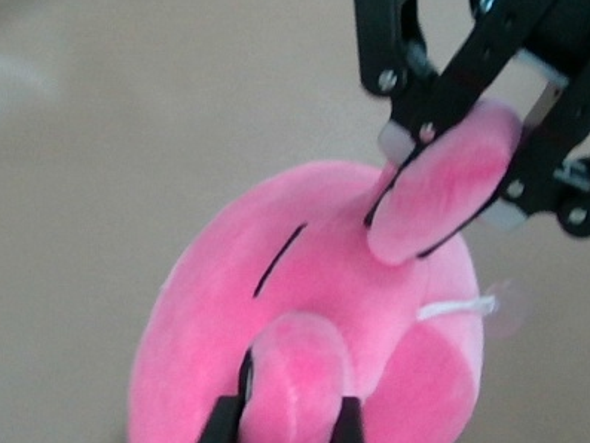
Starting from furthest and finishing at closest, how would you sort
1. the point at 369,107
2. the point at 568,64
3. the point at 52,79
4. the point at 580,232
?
1. the point at 369,107
2. the point at 52,79
3. the point at 580,232
4. the point at 568,64

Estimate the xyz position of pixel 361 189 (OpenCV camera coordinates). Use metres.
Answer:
(0.022, -0.010, 0.186)

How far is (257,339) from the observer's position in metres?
0.161

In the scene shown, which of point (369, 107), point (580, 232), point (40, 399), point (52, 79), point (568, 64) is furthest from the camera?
point (369, 107)

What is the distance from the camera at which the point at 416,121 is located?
155mm

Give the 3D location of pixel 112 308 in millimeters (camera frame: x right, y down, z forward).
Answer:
(-170, 81, 543)

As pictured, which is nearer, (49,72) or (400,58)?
(400,58)

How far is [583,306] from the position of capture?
0.641 meters

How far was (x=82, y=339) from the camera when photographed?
1.738ft

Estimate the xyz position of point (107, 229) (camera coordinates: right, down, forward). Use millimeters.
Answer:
(-180, 8, 564)

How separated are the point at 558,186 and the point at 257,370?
0.092 m

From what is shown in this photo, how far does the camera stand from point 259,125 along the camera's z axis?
0.632 meters

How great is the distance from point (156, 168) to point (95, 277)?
124 millimetres

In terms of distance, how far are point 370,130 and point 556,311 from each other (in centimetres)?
29.4

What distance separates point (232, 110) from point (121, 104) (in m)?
0.115

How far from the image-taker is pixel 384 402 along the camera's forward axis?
185 mm

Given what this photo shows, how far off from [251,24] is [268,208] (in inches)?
20.61

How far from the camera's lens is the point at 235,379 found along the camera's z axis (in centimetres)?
17.6

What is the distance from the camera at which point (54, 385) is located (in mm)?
513

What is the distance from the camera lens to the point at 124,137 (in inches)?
23.50

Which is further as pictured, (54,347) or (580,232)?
(54,347)

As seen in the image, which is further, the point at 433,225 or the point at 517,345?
the point at 517,345

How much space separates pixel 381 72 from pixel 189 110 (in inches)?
19.31
